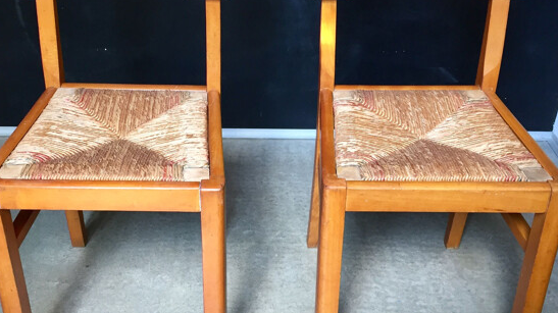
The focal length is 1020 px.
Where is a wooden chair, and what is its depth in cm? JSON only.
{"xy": [112, 119], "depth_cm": 182.7}
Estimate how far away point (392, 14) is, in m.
2.395
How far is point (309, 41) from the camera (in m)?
2.435
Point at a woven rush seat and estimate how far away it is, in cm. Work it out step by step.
Location: (427, 137)
Opposite edges: (336, 126), (546, 171)
Size in pixels = sqrt((546 - 336)^2 + (171 - 126)^2) = 215 px
Actual size: about 37.3 cm
Distance = focal length * actual size / size in pixels = 1020 * 37.3 / 215 = 177.0 cm
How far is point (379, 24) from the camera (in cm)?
240.9
